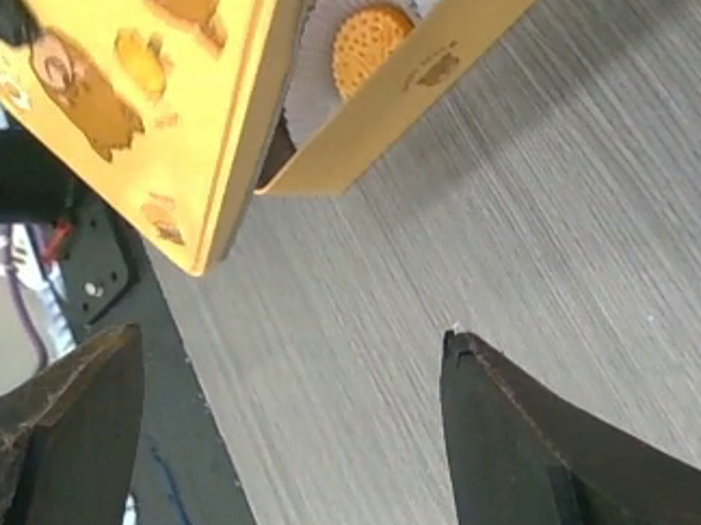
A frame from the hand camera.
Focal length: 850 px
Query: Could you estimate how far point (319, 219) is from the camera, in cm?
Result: Depth: 42.3 cm.
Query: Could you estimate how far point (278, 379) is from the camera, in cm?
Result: Depth: 44.9 cm.
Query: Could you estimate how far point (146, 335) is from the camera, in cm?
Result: Depth: 52.4 cm.
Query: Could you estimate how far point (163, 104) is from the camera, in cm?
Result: Depth: 23.0 cm.
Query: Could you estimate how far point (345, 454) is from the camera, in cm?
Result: Depth: 42.0 cm.
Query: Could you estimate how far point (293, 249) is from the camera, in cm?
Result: Depth: 43.6 cm.
